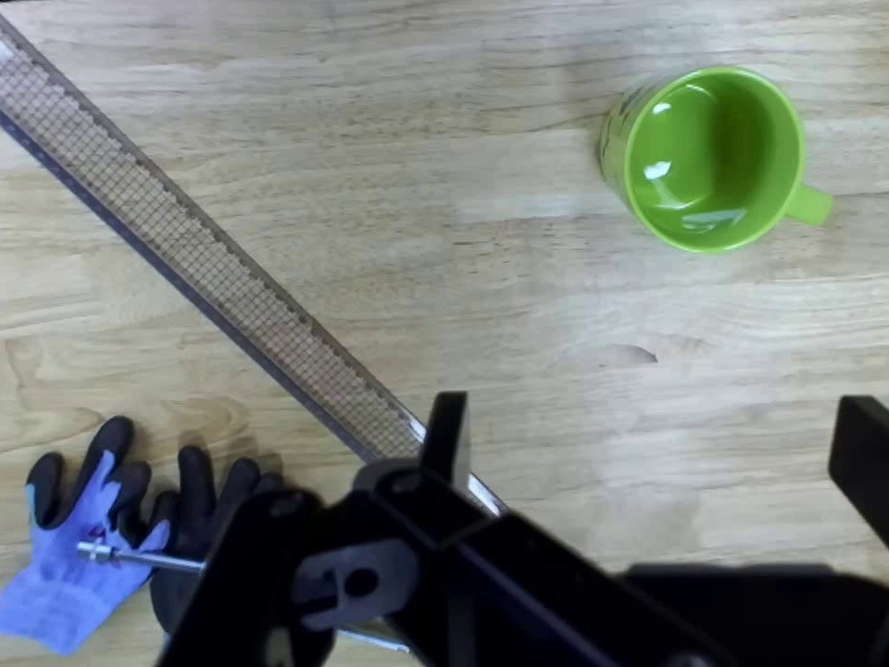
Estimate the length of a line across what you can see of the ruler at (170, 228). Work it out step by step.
Physical size ≈ 4.8 cm
Edges: (144, 258), (195, 203)
Size in pixels = √((195 - 144)² + (258 - 203)²) = 75 px
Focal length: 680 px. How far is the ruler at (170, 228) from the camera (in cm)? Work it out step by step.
Distance = focal length · physical size / size in pixels = 680 · 4.8 / 75 = 43.5 cm
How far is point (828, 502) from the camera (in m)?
0.497
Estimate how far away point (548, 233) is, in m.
0.421
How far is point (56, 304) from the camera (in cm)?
42.6
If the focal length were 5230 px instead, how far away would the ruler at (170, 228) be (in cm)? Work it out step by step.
Distance = focal length · physical size / size in pixels = 5230 · 4.8 / 75 = 334.7 cm
